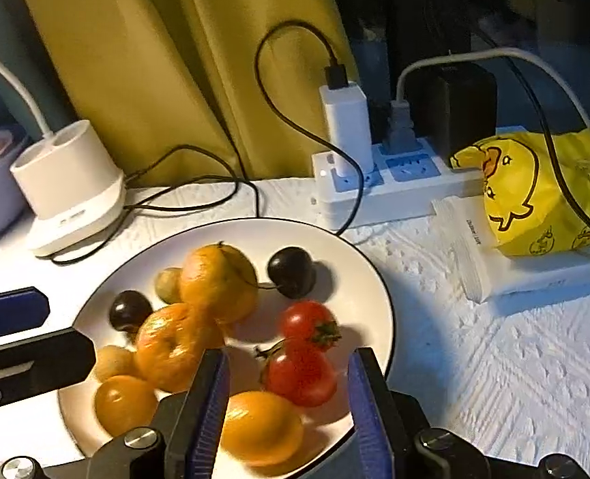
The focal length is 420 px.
the surface at [59, 3] distance to camera: 261 millimeters
nearer the camera, the surface at [277, 262] or the surface at [279, 146]: the surface at [277, 262]
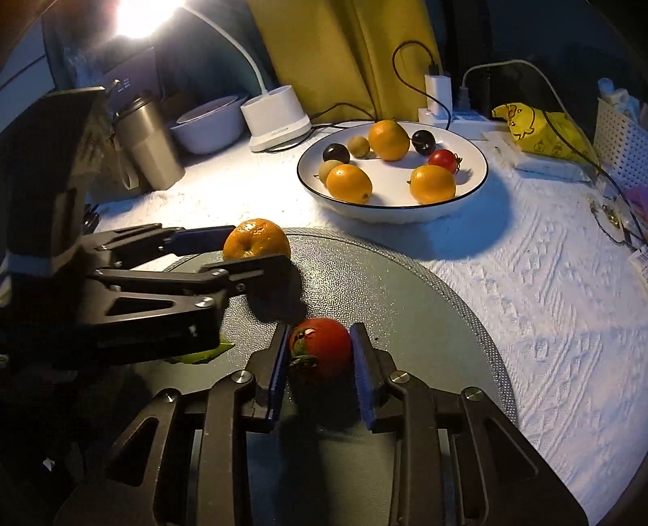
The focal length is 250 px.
the surface at [229, 392] distance to camera: 68 millimeters
nearer the camera, the surface at [271, 201] or the surface at [133, 380]: the surface at [133, 380]
